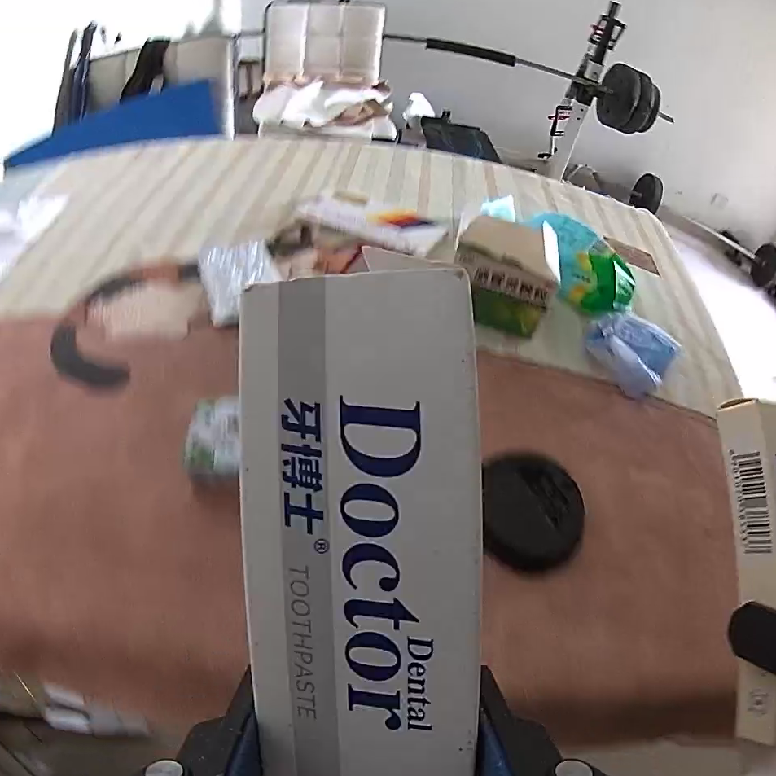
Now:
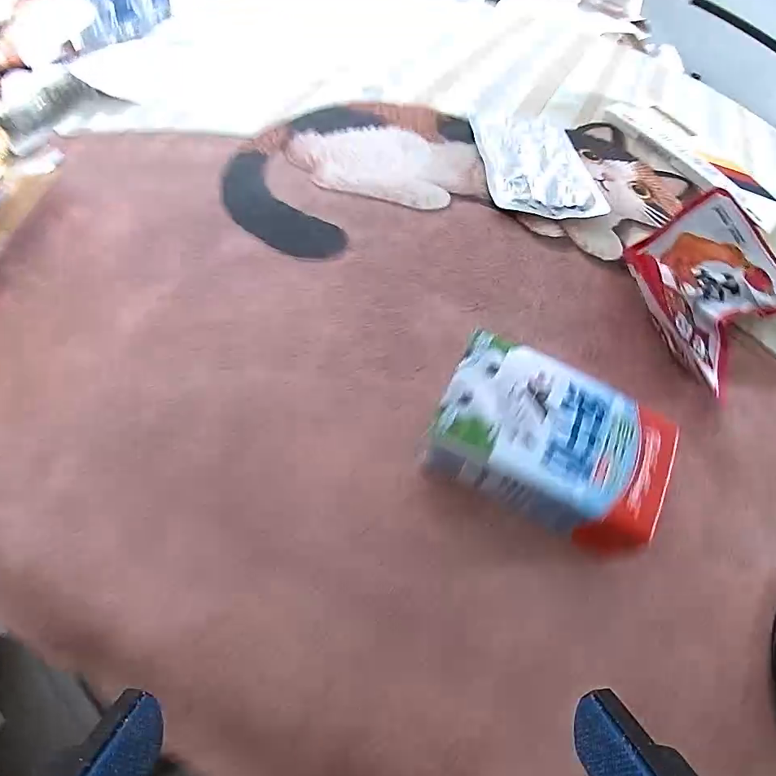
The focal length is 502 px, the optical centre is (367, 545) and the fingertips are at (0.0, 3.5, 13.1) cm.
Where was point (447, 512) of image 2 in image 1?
[209, 506]
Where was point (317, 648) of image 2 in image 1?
[159, 601]
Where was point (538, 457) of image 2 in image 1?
[238, 459]
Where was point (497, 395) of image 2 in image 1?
[212, 429]
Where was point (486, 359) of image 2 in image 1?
[203, 412]
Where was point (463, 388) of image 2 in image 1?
[194, 435]
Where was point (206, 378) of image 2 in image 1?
[68, 476]
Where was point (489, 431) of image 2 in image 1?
[210, 452]
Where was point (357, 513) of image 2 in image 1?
[164, 524]
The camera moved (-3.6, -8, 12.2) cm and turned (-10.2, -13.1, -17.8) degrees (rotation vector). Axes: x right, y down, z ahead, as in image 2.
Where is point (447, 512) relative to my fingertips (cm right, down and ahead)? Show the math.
Match in image 1: (209, 506)
Lens distortion: small
Corrected for the turn = (209, 506) rotated by (10.2, 13.1, 17.8) degrees = (357, 389)
Parallax in y = 389 - 512 = -123 px
Pixels from centre = 389 - 545 = -156 px
Depth = (focal length × move down - pixels from centre × move ahead) / parallax = (502 × (-8) - (-156) × 12.2) / (-123) = (-4016 - (-1903.2)) / (-123) = -2112.8 / (-123) = 17.2 cm
Right of the camera = (x - centre x) × depth / focal length = (447 - 367) × 17.2 / 502 = 2.7 cm
Down from the camera = (y - centre y) × depth / focal length = (512 - 545) × 17.2 / 502 = -1.1 cm
From the fingertips = (right, down, depth) - fingertips = (2.7, -1.1, 17.2) - (0.0, 3.5, 13.1) = (2.7, -4.6, 4.1) cm
Between the fingers? no
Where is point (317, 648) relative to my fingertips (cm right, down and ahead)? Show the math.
Match in image 1: (159, 601)
Lens distortion: small
Corrected for the turn = (159, 601) rotated by (10.2, 13.1, 17.8) degrees = (288, 466)
Parallax in y = 466 - 648 = -182 px
Pixels from centre = 466 - 545 = -79 px
Depth = (focal length × move down - pixels from centre × move ahead) / parallax = (502 × (-8) - (-79) × 12.2) / (-182) = (-4016 - (-963.8)) / (-182) = -3052.2 / (-182) = 16.8 cm
Right of the camera = (x - centre x) × depth / focal length = (317 - 367) × 16.8 / 502 = -1.7 cm
Down from the camera = (y - centre y) × depth / focal length = (648 - 545) × 16.8 / 502 = 3.4 cm
From the fingertips = (right, down, depth) - fingertips = (-1.7, 3.4, 16.8) - (0.0, 3.5, 13.1) = (-1.7, -0.1, 3.7) cm
Between the fingers? no
